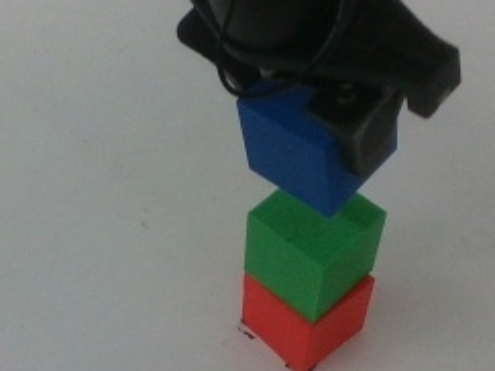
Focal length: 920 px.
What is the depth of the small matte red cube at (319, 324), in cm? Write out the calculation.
Real span: about 6.7 cm
Edges: (243, 323), (363, 325)
Span in the image = sqrt((363 - 243)^2 + (325 - 323)^2) = 120 px
Depth = focal length * real span / span in the image = 920 * 6.7 / 120 = 51.4 cm
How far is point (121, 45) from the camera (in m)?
0.690
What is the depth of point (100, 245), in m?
0.579
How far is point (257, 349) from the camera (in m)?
0.530
